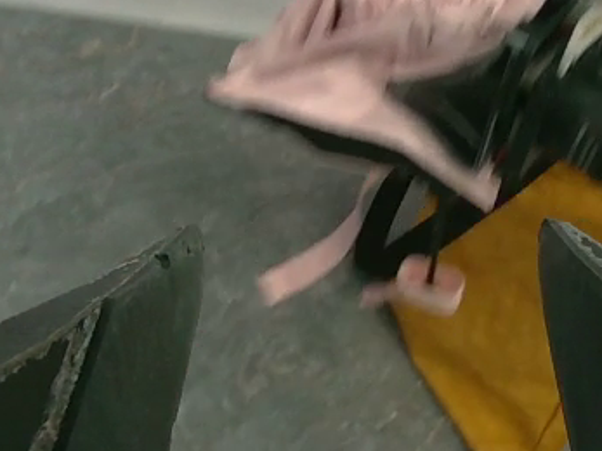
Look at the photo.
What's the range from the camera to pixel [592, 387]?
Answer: The depth is 11.2cm.
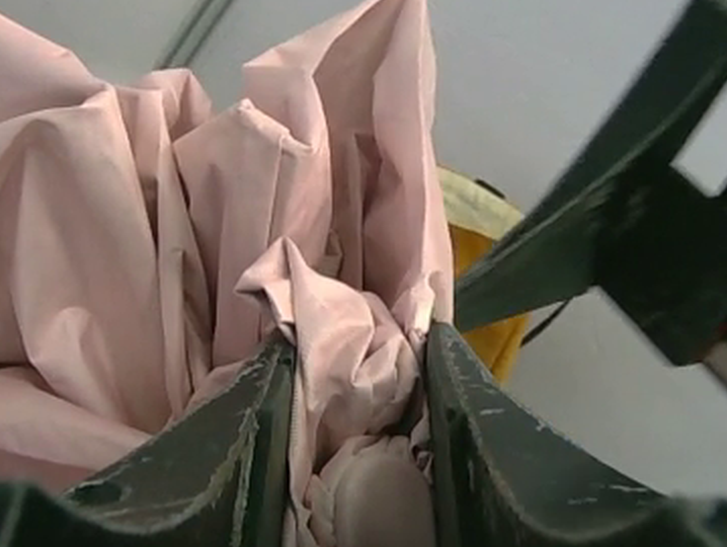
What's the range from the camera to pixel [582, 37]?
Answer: The depth is 80.0cm.
